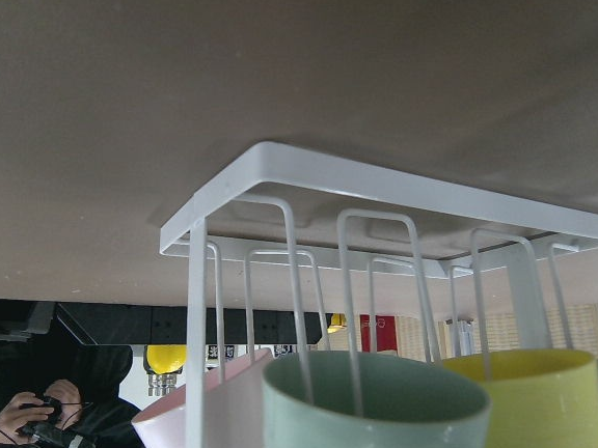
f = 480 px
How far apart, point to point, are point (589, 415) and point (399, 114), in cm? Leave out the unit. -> 13.0
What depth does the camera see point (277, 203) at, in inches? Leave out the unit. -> 7.5
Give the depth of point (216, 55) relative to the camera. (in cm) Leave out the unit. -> 11.9
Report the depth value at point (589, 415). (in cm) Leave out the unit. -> 17.6
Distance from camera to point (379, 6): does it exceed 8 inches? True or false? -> False.
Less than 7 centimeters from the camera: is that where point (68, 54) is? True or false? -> False.
